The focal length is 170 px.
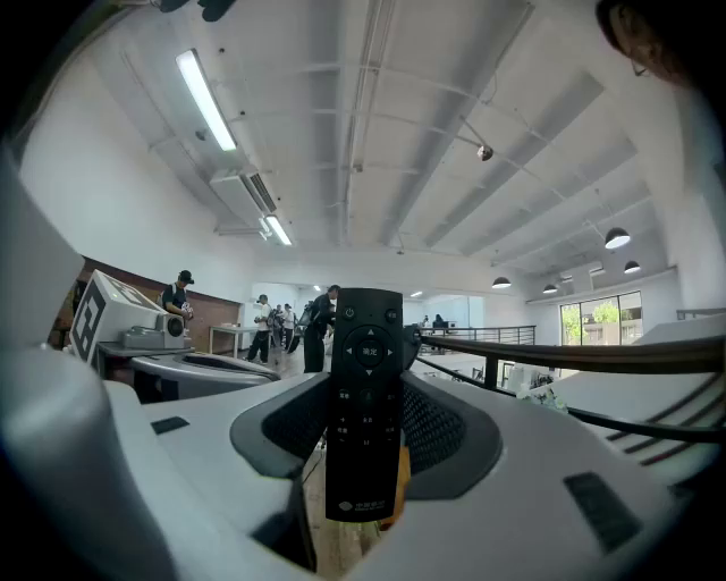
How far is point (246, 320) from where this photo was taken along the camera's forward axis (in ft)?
13.907

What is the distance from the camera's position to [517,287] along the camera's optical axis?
4.782 metres

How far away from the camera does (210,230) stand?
9.344 feet

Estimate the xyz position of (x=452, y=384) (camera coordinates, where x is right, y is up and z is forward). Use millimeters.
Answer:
(46, -49, 78)

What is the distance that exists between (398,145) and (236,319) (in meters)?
5.457

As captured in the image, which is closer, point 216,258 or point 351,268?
point 216,258

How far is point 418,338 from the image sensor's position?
1.331 m

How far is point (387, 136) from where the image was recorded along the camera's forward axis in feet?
6.365

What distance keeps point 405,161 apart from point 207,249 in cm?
420.2

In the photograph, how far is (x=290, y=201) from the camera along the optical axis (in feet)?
10.374

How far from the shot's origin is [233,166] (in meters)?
1.879

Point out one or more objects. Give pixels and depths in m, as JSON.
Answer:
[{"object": "black remote control", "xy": [363, 398], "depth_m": 0.094}]

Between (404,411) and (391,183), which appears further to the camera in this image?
(391,183)

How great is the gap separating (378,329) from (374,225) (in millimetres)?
4303

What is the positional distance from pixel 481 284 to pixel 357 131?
5.178 m

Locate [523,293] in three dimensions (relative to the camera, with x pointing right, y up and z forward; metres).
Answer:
(5.583, -0.083, 4.772)

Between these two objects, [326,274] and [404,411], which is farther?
[326,274]

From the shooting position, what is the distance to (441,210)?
3.500 meters
